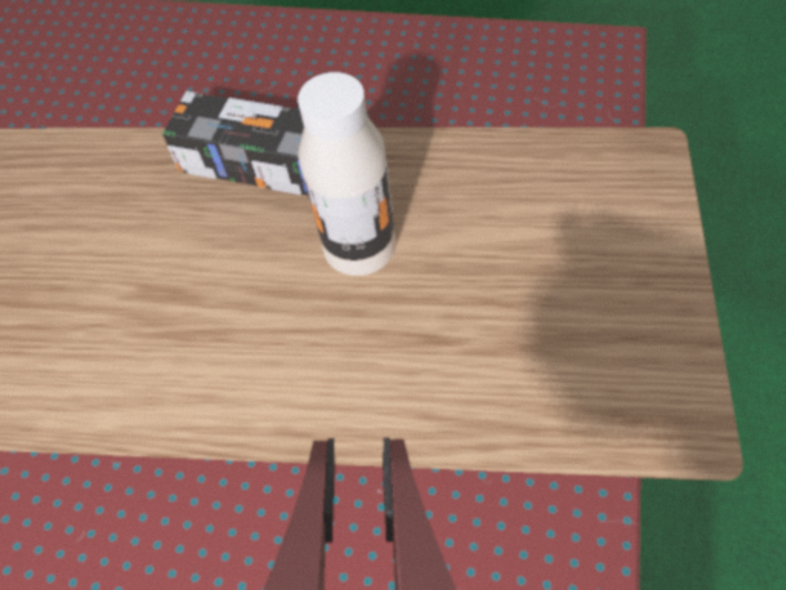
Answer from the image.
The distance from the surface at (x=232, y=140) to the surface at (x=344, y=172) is 4.6 inches.
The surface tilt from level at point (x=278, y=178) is 90°.
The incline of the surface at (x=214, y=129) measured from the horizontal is 0°.
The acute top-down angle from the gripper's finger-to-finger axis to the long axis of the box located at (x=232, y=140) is 18°.
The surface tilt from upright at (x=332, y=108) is 90°.
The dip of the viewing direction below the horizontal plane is 58°.
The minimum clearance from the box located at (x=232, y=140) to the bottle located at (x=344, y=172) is 0.5 inches.
